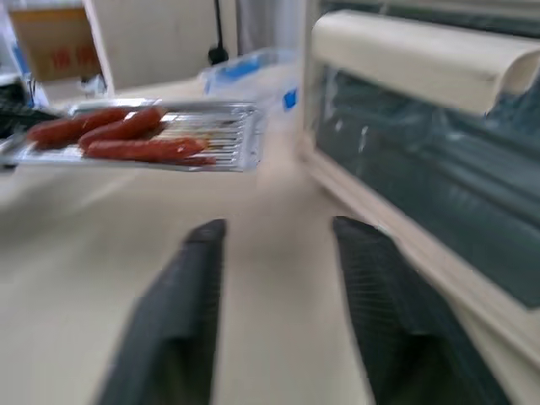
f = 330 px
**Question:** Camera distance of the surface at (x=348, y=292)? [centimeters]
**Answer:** 8.3 cm

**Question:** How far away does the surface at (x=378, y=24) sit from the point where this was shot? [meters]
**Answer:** 0.186 m

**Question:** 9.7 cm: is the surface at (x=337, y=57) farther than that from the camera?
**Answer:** yes

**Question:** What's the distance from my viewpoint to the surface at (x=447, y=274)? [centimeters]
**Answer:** 22.8 cm

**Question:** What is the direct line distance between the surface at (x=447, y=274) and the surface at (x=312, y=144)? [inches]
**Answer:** 6.7 in

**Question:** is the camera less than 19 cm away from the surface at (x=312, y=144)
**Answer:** no

